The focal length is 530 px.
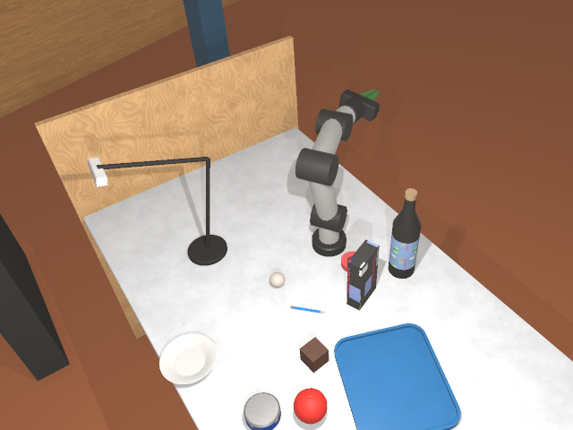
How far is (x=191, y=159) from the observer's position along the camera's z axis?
1.407 m

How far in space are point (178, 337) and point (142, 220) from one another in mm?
502

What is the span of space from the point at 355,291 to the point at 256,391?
1.175 feet

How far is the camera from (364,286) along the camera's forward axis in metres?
1.411

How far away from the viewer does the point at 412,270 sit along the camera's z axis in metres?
1.513

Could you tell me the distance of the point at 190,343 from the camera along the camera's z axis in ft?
4.632

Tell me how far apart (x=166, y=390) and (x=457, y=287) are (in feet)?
4.052

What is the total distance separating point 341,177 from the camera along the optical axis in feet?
6.102

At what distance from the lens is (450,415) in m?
1.228

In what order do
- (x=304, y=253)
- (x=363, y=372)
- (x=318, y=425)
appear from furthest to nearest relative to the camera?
(x=304, y=253) > (x=363, y=372) > (x=318, y=425)

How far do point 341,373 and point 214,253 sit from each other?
540 mm

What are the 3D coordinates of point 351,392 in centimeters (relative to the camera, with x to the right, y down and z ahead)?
(15.7, 43.0, 128.7)

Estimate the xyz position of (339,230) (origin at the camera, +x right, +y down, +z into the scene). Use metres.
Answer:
(0.154, 0.045, 1.539)

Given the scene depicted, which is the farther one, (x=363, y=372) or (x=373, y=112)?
(x=373, y=112)

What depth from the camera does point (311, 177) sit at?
1.319 metres

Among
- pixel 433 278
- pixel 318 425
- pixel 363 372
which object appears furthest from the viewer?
pixel 433 278

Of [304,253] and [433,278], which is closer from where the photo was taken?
[433,278]

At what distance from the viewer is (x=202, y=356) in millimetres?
1388

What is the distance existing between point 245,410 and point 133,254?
2.144ft

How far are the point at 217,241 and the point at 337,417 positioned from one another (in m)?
0.657

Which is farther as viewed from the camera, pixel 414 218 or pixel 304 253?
pixel 304 253

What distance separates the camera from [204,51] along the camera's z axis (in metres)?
2.614

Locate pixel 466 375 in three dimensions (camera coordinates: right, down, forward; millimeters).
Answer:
(442, 396, 1298)
